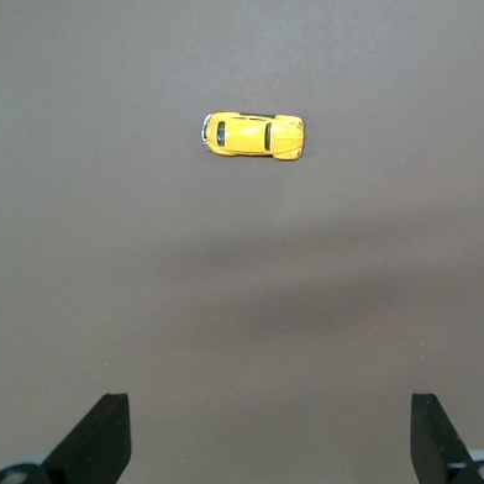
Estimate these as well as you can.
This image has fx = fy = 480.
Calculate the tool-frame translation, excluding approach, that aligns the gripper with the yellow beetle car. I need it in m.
It needs 0.064 m to the left and 0.125 m up.
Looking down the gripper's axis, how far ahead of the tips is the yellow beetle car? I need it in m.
Approx. 0.348 m.
